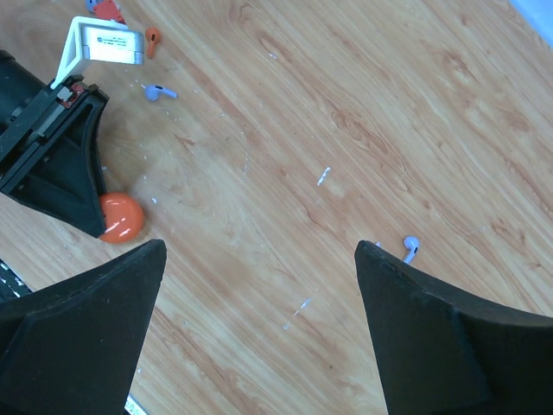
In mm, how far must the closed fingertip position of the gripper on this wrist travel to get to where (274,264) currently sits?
215

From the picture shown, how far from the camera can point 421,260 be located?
0.395 metres

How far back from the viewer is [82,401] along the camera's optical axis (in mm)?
87

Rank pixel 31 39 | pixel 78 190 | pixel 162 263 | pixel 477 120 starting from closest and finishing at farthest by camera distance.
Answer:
pixel 162 263 < pixel 78 190 < pixel 31 39 < pixel 477 120

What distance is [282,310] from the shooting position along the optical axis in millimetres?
353

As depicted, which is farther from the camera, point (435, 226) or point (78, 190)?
point (435, 226)

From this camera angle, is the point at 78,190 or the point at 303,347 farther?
the point at 303,347

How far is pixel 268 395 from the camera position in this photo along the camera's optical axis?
0.336 m

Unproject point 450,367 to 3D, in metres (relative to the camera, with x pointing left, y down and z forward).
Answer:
(-0.038, 0.035, 0.072)

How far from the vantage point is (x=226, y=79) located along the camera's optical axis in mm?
383

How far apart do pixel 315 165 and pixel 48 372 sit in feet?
1.115

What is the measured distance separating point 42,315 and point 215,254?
0.279 metres

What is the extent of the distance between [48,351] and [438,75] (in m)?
0.503

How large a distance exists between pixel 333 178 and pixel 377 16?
0.234 meters

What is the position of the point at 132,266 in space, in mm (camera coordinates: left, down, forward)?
(49, 21, 116)

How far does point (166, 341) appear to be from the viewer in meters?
0.325

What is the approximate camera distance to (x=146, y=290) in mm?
129

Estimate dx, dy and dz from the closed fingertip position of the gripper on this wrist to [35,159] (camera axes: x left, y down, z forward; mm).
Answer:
(172, -54, 100)

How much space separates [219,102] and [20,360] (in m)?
0.344

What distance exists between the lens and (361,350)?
36.3 centimetres

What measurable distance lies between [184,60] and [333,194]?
228 mm

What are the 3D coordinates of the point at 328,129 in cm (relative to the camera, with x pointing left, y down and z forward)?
(-6.5, -9.0, 39.9)

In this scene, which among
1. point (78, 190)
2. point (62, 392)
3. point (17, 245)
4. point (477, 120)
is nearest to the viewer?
point (62, 392)

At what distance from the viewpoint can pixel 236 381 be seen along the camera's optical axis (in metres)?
0.332

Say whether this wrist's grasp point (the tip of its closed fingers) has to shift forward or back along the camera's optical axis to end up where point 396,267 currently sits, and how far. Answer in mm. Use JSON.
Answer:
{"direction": "back", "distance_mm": 39}

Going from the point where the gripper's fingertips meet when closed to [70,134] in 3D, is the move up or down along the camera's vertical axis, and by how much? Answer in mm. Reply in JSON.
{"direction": "up", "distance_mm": 74}

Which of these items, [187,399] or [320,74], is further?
[320,74]
